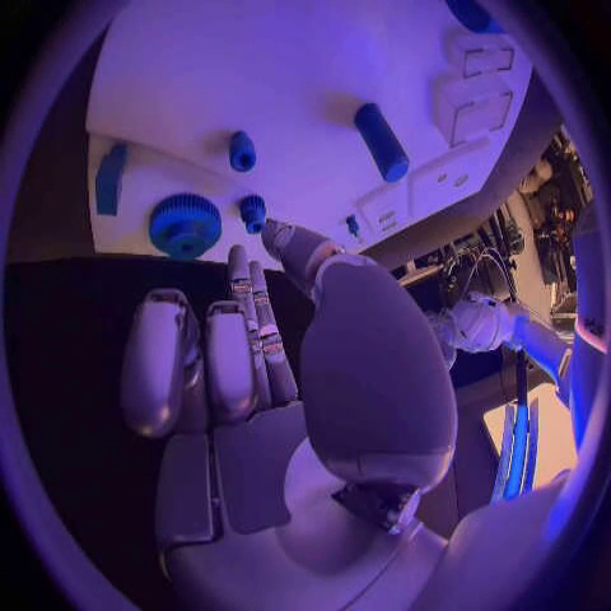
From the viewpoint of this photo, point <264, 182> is 4.2in away.
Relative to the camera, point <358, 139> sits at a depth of 3.5in.
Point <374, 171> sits 4.9in from the camera.
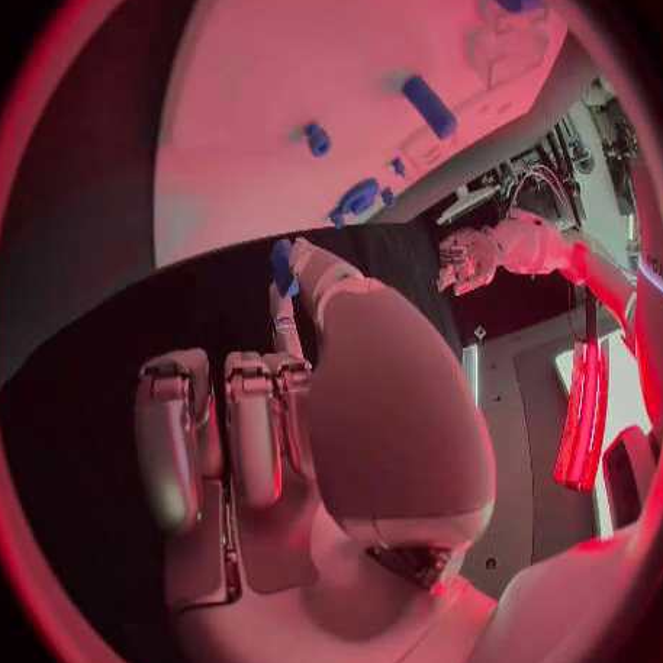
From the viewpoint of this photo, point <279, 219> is 8.1in away.
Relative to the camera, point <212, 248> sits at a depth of 6.7in.
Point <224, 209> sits 5.1in from the camera.
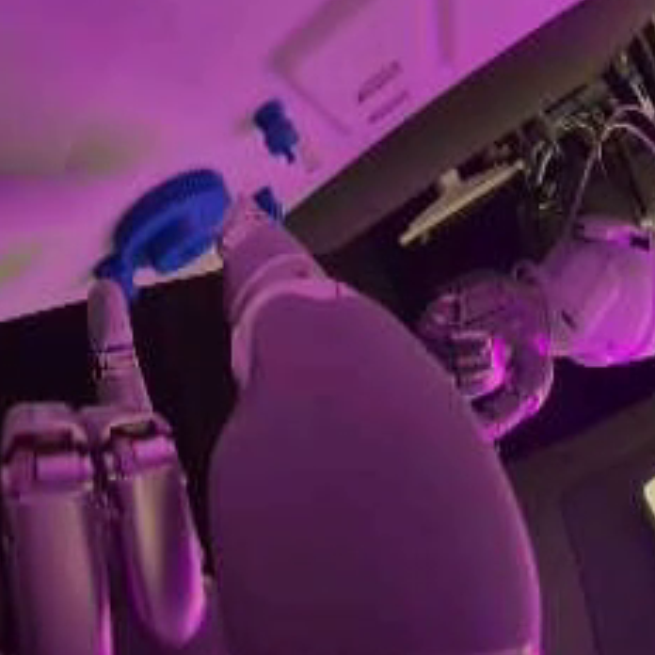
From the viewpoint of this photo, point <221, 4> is 3.2in away.
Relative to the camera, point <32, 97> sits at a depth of 2.4in.
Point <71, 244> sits 5.3in from the camera.
